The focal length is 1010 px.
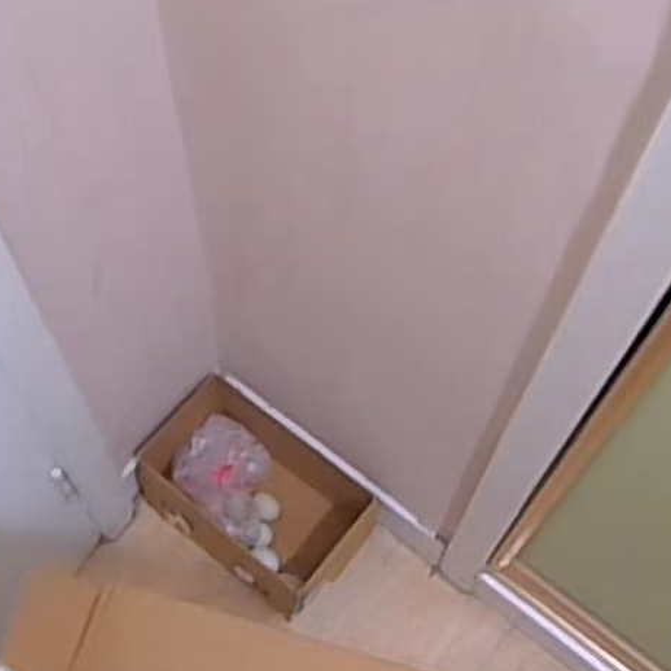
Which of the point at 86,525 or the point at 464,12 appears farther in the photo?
the point at 86,525

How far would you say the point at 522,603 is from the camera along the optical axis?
1298mm

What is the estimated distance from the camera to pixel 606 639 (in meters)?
1.265

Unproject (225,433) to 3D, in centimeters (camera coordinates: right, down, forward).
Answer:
(-15.3, 13.8, 139.7)

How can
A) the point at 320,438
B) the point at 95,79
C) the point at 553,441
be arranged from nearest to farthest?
the point at 95,79 < the point at 553,441 < the point at 320,438

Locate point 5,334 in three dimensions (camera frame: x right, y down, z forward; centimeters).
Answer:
(-29.3, 0.0, 89.1)

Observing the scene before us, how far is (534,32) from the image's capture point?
2.017 feet

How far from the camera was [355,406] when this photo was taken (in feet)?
3.956

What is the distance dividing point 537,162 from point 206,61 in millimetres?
322

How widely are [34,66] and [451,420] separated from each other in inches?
21.26

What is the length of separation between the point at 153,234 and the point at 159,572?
1.872 ft

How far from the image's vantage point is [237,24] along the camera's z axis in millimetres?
795

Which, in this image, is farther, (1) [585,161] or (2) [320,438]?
(2) [320,438]

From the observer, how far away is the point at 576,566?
4.423ft

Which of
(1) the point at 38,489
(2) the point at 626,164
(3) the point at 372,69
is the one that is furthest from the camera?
(1) the point at 38,489

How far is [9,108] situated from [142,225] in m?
0.276

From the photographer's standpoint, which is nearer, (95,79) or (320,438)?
(95,79)

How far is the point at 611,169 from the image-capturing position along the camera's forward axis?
646mm

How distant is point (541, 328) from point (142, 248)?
0.446 m

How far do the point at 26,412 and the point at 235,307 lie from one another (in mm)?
327

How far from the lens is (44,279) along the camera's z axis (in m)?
0.925

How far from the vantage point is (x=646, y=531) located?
130.4 centimetres

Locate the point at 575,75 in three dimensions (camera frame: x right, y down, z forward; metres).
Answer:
(0.133, -0.142, 0.616)
